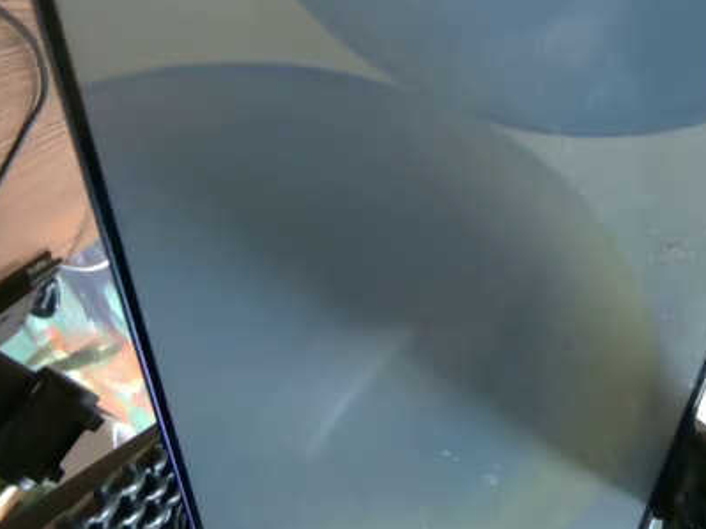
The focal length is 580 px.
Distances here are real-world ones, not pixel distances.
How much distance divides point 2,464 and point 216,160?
521mm

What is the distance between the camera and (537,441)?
0.083m

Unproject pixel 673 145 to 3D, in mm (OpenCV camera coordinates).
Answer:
(36, -13, 62)

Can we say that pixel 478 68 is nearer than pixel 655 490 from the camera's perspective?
Yes

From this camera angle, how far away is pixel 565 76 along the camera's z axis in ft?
0.194

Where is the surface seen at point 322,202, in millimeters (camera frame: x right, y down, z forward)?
(-3, -7, 68)

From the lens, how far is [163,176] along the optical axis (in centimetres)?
6.8

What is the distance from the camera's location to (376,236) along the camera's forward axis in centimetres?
7.0

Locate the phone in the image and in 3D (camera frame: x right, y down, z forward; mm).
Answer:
[423,245], at (9, -2, 70)

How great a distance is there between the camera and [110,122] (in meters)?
0.065

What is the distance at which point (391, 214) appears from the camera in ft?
0.224

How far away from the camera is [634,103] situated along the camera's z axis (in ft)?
0.195

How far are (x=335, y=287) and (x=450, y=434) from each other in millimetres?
29

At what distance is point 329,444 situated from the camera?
0.086 meters

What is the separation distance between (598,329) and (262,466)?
5.2cm

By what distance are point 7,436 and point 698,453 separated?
538 mm

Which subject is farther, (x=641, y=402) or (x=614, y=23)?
(x=641, y=402)
